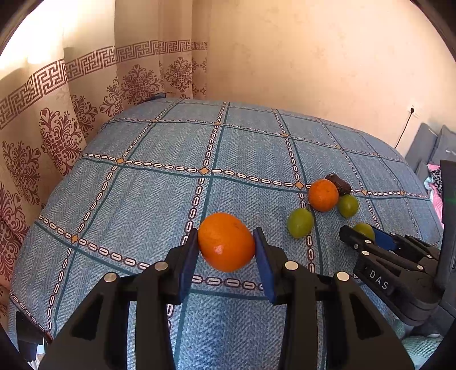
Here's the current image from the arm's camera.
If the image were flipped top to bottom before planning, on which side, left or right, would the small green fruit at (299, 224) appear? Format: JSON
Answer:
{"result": "right"}
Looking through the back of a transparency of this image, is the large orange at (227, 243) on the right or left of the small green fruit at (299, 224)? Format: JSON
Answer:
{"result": "right"}
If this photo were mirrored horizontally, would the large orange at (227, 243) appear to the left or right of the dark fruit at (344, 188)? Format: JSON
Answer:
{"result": "right"}
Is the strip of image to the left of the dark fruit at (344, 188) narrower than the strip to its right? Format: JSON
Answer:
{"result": "no"}
